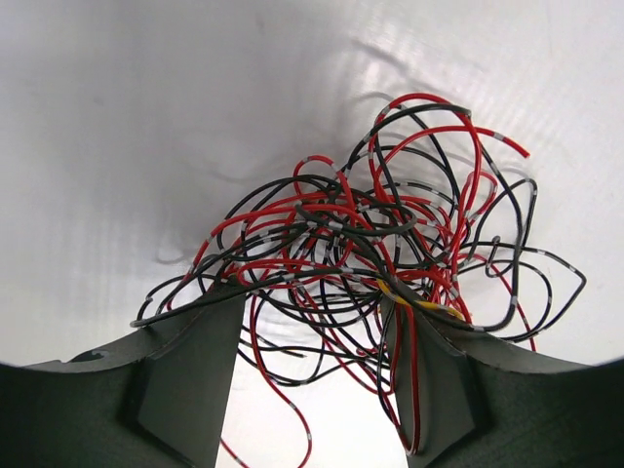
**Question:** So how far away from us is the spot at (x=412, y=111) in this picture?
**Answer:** Roughly 4.5 inches from the viewpoint.

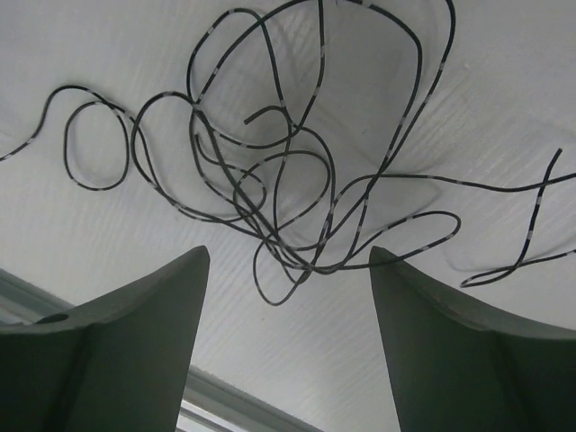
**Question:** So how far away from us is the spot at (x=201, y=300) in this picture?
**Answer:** Roughly 5.6 inches from the viewpoint.

